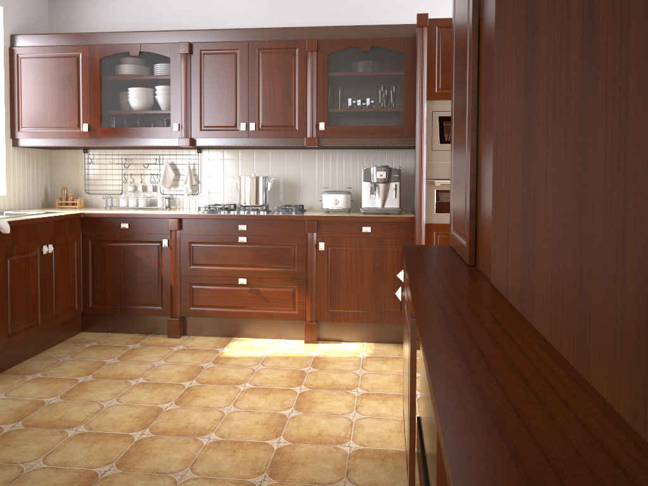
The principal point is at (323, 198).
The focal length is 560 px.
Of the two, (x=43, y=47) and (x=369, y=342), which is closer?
(x=369, y=342)

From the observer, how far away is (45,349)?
3.37 meters

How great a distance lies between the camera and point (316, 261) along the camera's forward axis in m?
3.56

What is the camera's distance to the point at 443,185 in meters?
3.45

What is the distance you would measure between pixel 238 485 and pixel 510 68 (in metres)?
1.59

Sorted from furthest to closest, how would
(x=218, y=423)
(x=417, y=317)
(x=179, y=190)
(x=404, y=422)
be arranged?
(x=179, y=190)
(x=218, y=423)
(x=404, y=422)
(x=417, y=317)

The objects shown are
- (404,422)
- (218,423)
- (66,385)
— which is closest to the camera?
(404,422)

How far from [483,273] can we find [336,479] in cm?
99

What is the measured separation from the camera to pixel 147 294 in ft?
12.1

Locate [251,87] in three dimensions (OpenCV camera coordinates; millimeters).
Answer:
(-477, -728, 3682)

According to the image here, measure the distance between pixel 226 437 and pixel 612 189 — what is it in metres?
1.73

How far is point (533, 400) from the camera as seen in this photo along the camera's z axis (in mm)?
638

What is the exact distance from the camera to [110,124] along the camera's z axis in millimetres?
3806

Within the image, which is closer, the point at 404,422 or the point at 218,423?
the point at 404,422

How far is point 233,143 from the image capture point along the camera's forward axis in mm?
3727

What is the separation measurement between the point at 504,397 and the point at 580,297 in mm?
816

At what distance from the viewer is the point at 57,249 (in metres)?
3.46

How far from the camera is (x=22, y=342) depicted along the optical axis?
10.4 feet

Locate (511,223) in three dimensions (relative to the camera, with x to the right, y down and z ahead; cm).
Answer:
(46, 6, 136)

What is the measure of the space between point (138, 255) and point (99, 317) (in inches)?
20.5

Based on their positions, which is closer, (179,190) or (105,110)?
(105,110)

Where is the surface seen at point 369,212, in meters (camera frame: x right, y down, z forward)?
(0.30, 0.10, 3.63)

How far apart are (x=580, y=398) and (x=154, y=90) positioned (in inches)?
140
